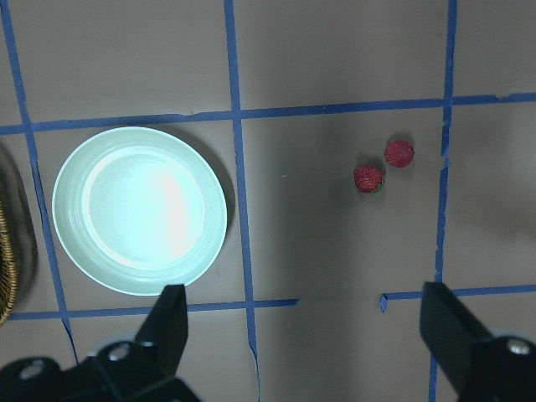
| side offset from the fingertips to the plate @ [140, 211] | 178 mm left. |
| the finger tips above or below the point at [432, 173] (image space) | Below. |
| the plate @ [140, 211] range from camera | 466 mm. |
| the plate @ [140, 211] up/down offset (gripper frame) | 39 mm down. |
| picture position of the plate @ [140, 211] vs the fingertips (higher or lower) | Higher. |
